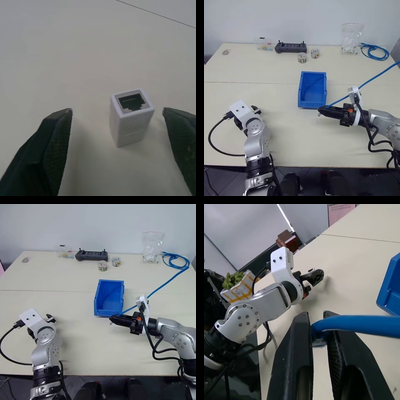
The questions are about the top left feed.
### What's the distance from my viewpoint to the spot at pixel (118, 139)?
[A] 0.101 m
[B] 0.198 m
A

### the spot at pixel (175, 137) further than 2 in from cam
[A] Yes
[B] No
A

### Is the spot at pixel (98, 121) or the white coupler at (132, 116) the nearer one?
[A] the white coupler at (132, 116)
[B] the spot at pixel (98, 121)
A

